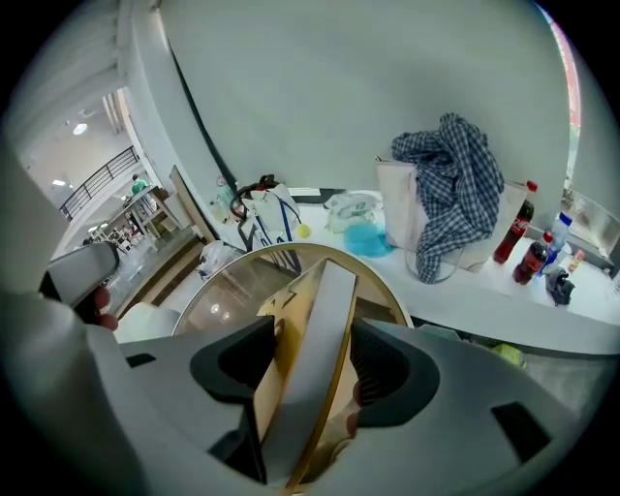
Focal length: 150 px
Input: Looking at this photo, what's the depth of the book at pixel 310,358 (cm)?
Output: 7.4 cm
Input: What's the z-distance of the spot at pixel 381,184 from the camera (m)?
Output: 0.350 m
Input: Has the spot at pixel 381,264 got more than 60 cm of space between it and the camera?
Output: nope
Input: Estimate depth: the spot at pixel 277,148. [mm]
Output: 598 mm
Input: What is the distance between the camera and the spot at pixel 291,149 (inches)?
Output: 22.0 in
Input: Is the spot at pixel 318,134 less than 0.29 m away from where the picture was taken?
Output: nope
